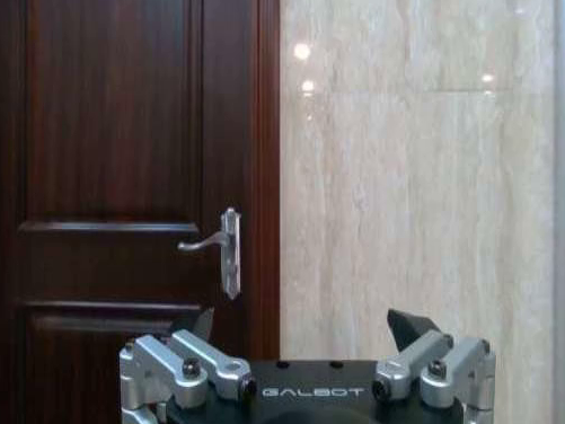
spatial distance the marble wall seen at <414, 170> to the door handle seen at <226, 240>	39 cm.
the marble wall seen at <414, 170> range from camera	69 cm.
the door handle seen at <226, 240> z-depth	78 cm.
spatial distance point <220, 407> to point <491, 261>	68 cm.
point <491, 261> depth	68 cm.
depth at point <94, 67>	84 cm.
measured depth of point <220, 407>	13 cm.
point <279, 143> depth (from camera)	69 cm.
